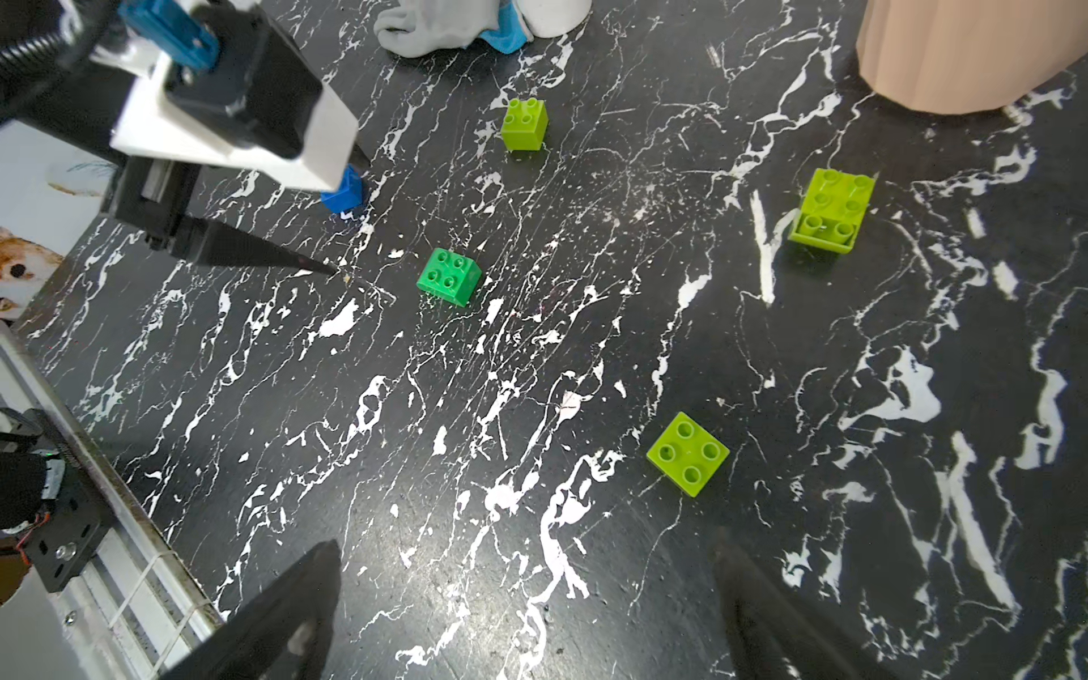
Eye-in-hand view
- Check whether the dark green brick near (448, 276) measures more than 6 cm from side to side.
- No.
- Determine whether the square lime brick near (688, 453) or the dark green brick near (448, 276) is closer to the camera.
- The square lime brick sits closer.
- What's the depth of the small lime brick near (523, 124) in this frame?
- 31.9 cm or so.
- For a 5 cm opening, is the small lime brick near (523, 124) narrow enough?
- Yes.
